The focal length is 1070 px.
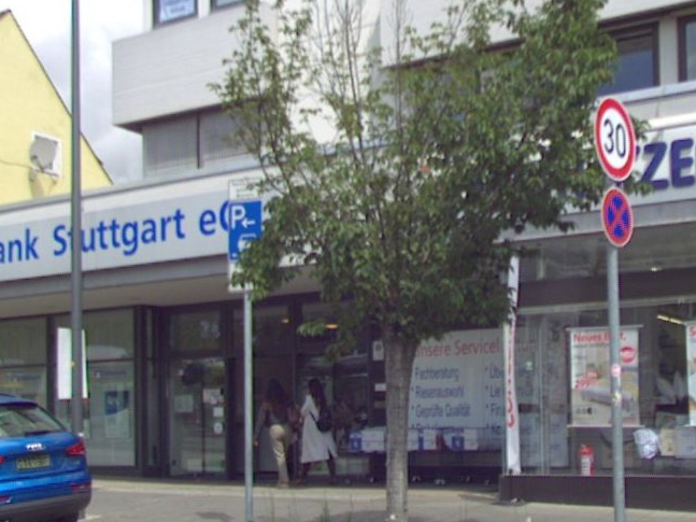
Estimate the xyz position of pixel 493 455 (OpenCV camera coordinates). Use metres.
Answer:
(2.11, 2.74, 15.34)

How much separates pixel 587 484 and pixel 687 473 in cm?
153

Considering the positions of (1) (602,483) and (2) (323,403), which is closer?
(1) (602,483)

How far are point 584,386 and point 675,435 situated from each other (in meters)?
2.77

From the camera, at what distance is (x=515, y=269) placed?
8.78 m

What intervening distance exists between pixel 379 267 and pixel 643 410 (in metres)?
5.33

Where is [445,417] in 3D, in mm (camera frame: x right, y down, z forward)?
(1524, 2353, 16471)

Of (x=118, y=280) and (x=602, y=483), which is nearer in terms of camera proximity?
(x=602, y=483)

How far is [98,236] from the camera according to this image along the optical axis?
664 inches

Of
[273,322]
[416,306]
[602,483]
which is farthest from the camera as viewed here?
[273,322]

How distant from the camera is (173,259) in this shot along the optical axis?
15935mm

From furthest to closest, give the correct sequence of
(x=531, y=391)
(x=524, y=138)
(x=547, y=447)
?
(x=547, y=447) > (x=531, y=391) > (x=524, y=138)

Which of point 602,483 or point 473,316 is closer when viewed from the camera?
point 473,316

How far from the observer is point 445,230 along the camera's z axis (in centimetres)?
928

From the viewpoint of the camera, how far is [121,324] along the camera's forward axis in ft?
65.4

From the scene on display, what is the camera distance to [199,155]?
2037 cm

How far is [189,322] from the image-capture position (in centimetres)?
2060

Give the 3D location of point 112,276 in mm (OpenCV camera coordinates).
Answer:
(-3659, 253, 16862)

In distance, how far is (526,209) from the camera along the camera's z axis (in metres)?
8.25

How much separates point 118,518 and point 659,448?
6.80 m

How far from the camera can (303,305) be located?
1812 cm

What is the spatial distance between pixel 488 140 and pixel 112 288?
32.8ft

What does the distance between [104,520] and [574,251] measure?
22.3ft
